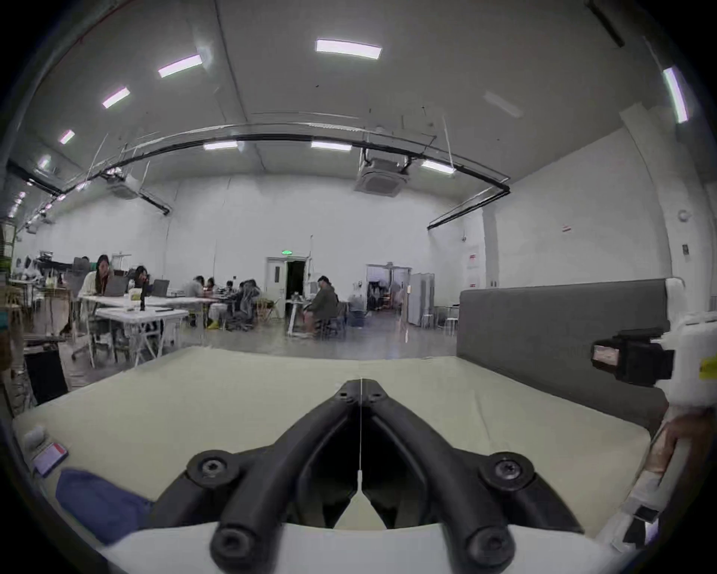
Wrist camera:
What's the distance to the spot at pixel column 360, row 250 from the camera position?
751.2 cm
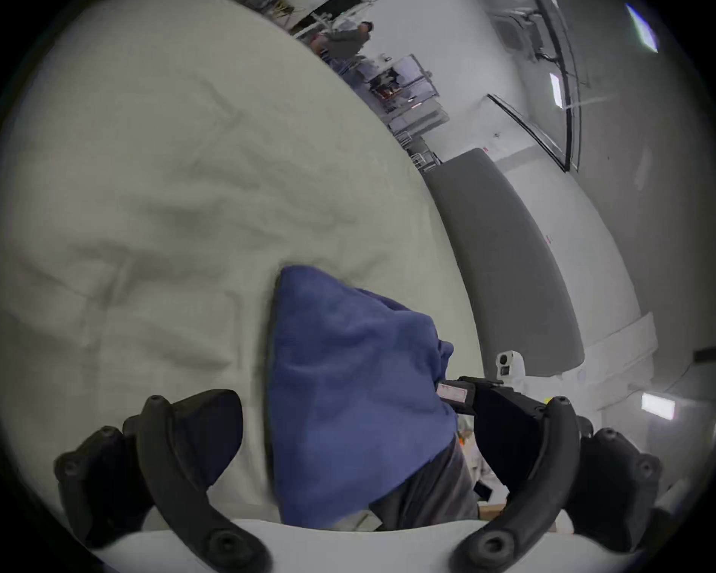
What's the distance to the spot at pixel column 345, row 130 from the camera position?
42.3 cm
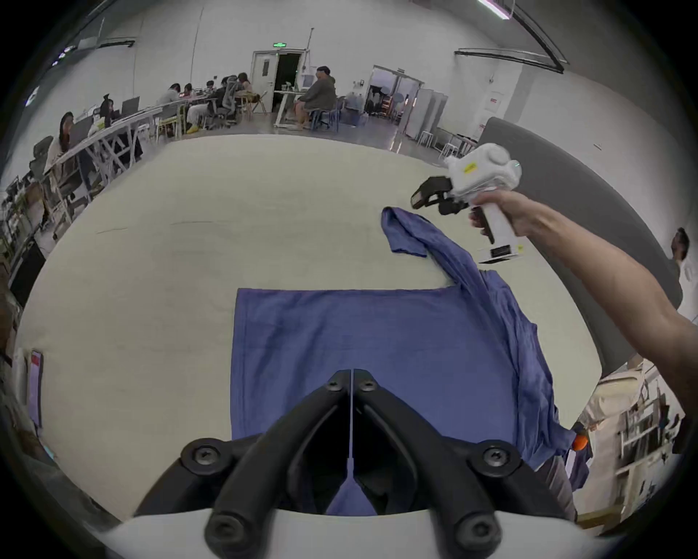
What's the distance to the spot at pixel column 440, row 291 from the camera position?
36.5 cm
